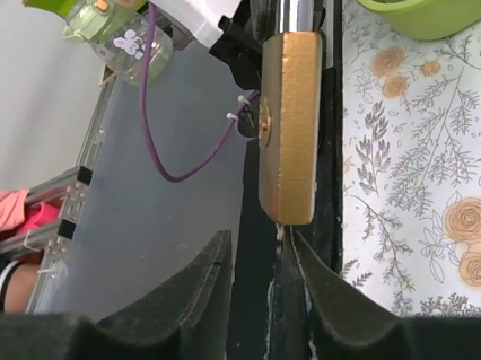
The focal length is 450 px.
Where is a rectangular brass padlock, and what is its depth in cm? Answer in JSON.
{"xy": [291, 54], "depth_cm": 11.3}
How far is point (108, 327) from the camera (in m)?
0.070
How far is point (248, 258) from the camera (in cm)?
48.3
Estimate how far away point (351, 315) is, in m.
0.077
